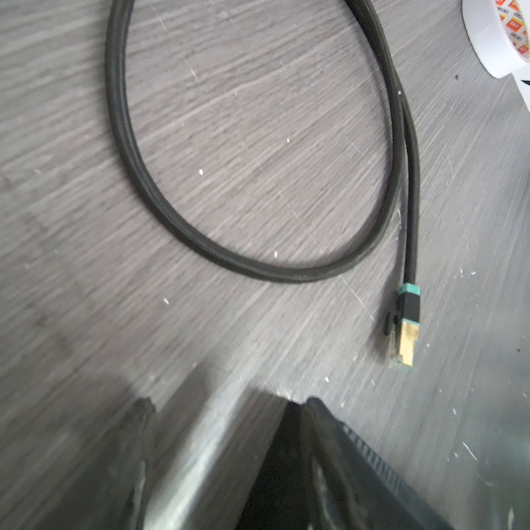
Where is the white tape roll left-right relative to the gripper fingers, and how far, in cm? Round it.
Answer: Right 26 cm.
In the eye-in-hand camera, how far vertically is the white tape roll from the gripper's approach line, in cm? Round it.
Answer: Up 14 cm.
